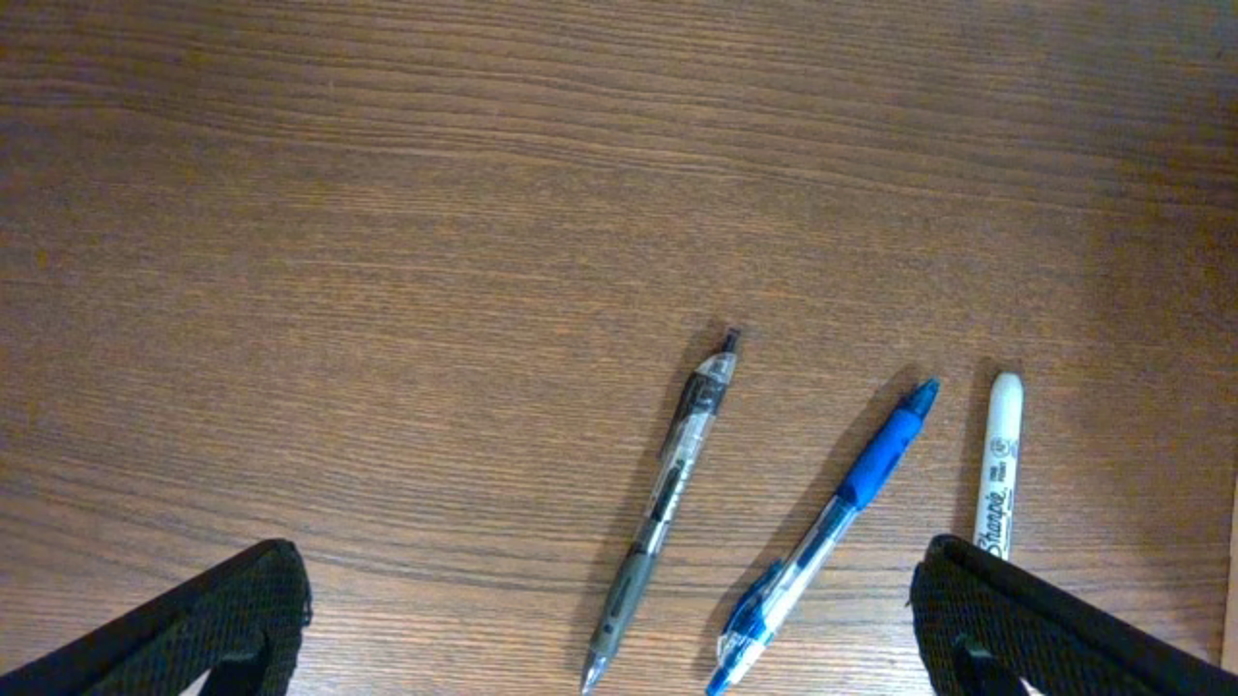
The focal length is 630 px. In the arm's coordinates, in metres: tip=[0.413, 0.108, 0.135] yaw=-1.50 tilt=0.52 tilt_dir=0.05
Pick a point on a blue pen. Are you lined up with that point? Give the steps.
Blue pen: at (766, 602)
Spot straight below the gripper: (611, 461)
Gap right in the picture ≈ 0.058 m
Gap up in the picture ≈ -0.051 m
Picture right, in the arm's axes = (cos(yaw), sin(yaw)) = (cos(-1.50), sin(-1.50)) = (0.071, -0.997)
Picture up, in the arm's axes = (-sin(yaw), cos(yaw)) = (0.997, 0.071)
Move = gap right · picture right + gap up · picture up = 0.058 · (0.071, -0.997) + (-0.051) · (0.997, 0.071) = (-0.047, -0.061) m
Goal = tip + move = (0.413, 0.108) + (-0.047, -0.061) = (0.366, 0.047) m
Distance to move = √((-0.047)² + (-0.061)²) = 0.077 m
Lined up (within 0.02 m)? 0.077 ≥ 0.02, so no
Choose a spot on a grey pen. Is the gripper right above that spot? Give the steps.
Grey pen: at (703, 395)
Spot straight below the gripper: (611, 461)
Gap right in the picture ≈ 0.034 m
Gap up in the picture ≈ 0.025 m
Picture right, in the arm's axes = (cos(yaw), sin(yaw)) = (cos(-1.50), sin(-1.50)) = (0.071, -0.997)
Picture up, in the arm's axes = (-sin(yaw), cos(yaw)) = (0.997, 0.071)
Move = gap right · picture right + gap up · picture up = 0.034 · (0.071, -0.997) + 0.025 · (0.997, 0.071) = (0.027, -0.032) m
Goal = tip + move = (0.413, 0.108) + (0.027, -0.032) = (0.440, 0.076) m
Distance to move = √(0.027² + (-0.032)²) = 0.042 m
Lined up (within 0.02 m)? 0.042 ≥ 0.02, so no
